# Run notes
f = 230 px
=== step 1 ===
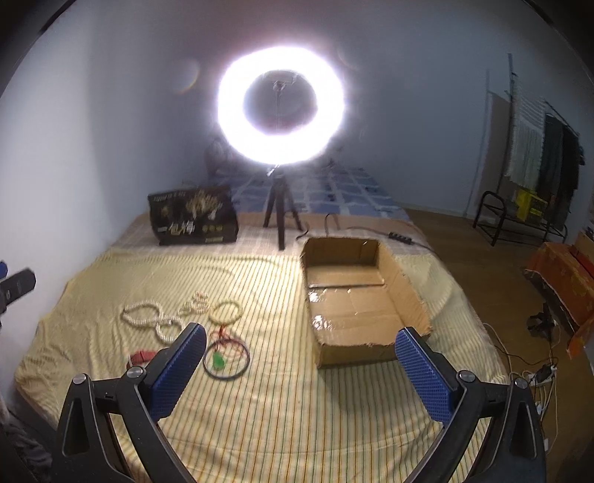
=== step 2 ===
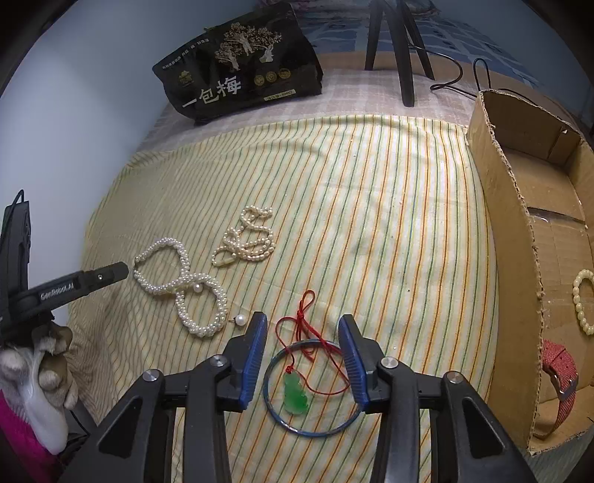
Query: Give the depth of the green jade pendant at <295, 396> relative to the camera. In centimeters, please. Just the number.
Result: 13.4
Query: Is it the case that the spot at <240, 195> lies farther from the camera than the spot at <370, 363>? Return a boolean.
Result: True
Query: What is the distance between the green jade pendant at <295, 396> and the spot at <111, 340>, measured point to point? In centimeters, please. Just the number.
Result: 25.3
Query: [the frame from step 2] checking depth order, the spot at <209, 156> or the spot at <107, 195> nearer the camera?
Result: spot at <209, 156>
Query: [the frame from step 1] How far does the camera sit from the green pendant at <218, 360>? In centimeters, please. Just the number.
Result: 29.3
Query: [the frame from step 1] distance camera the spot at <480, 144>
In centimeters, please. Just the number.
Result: 139.5
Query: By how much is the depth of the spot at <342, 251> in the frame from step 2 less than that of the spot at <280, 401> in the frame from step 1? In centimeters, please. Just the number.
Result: 8.6
